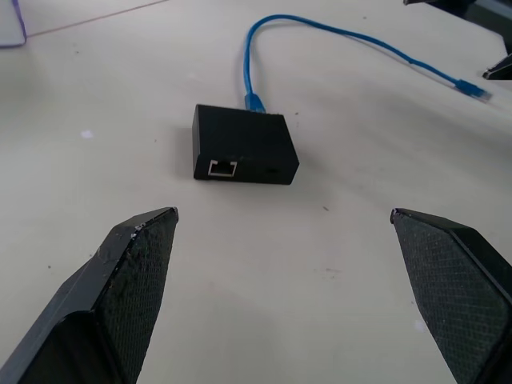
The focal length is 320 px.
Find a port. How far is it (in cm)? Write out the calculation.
Pixel: (219, 168)
Edges: (210, 167), (235, 169)
Size in pixels = √((235 - 210)² + (169 - 167)²) = 25 px
Physical size ≈ 1.4 cm
Depth = focal length · physical size / size in pixels = 320 · 1.4 / 25 = 17.9 cm
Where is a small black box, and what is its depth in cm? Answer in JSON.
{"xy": [241, 146], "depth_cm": 17.4}
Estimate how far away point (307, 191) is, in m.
0.19
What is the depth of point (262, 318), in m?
0.13
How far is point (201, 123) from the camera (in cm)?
17.8
